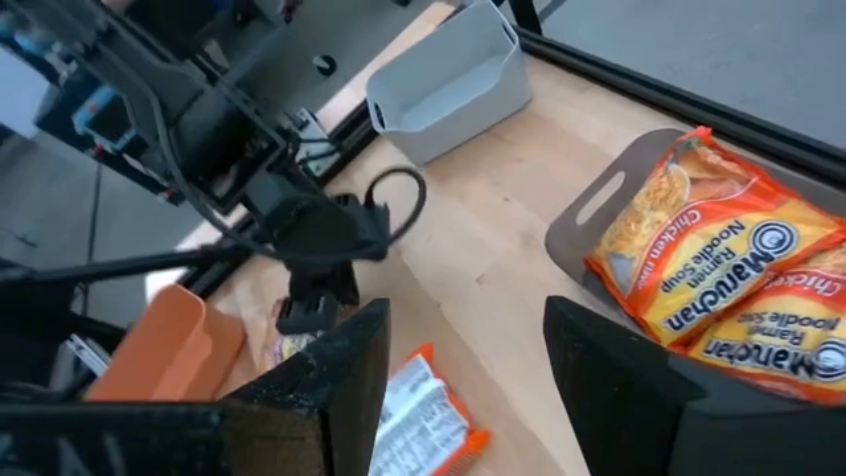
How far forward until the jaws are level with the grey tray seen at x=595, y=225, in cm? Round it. 25 centimetres.
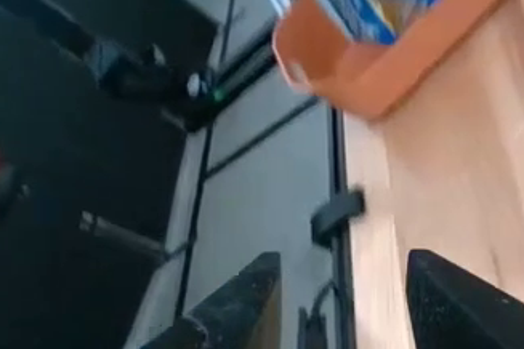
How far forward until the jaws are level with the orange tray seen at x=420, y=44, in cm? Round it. 31 centimetres.
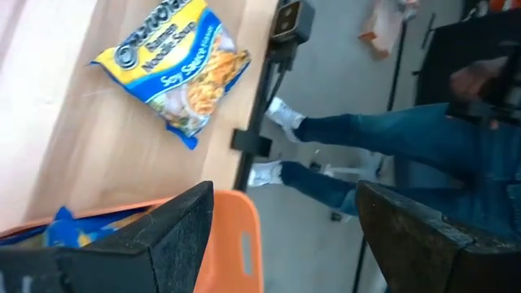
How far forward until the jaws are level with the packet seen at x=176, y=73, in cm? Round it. 16 centimetres.
